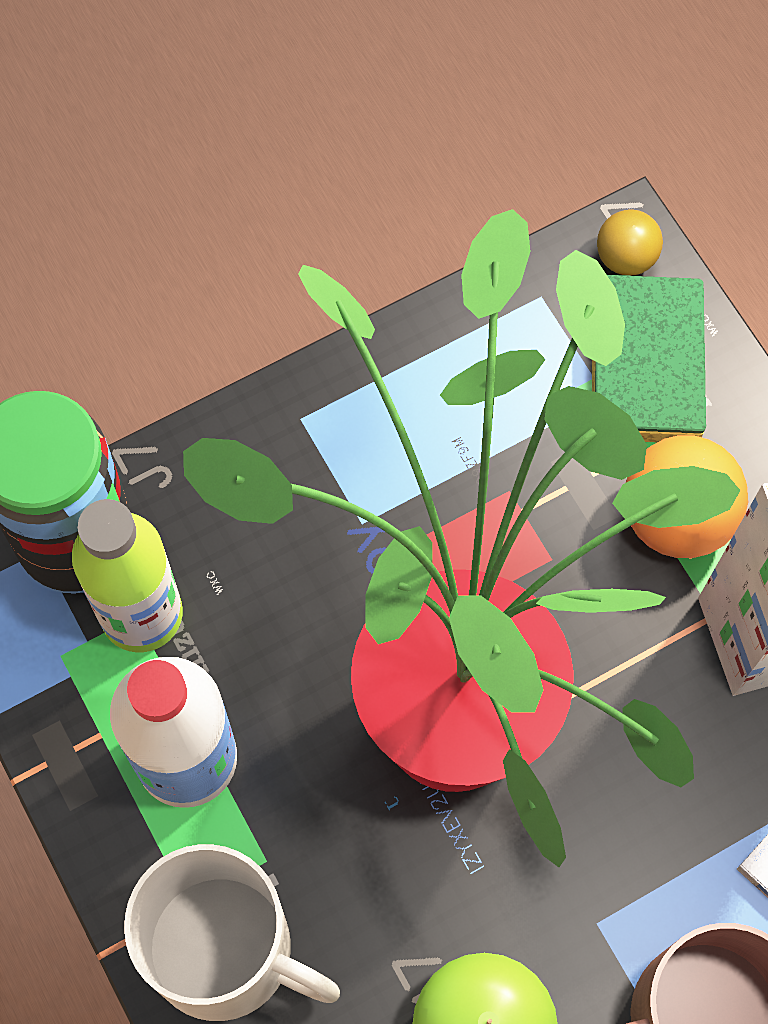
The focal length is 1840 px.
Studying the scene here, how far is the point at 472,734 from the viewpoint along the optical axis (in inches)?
39.42

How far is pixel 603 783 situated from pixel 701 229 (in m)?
1.20

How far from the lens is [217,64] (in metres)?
2.24

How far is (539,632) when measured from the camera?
3.350 ft

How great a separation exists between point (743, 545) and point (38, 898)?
111.0 centimetres

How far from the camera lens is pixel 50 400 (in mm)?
1020

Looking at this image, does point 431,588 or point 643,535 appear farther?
point 643,535

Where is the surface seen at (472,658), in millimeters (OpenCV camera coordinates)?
(39, 65, 812)

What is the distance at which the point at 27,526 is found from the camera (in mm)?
1021

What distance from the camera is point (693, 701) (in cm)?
112.2

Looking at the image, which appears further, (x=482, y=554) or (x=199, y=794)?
(x=482, y=554)

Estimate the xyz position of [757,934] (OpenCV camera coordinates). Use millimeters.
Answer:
(202, 229, 996)

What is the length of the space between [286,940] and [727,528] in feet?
1.17

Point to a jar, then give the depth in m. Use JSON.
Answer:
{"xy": [50, 481], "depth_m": 1.003}

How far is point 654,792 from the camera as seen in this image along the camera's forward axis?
110.3 cm

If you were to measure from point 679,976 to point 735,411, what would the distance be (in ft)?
1.18

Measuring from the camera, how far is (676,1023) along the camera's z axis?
41.46 inches
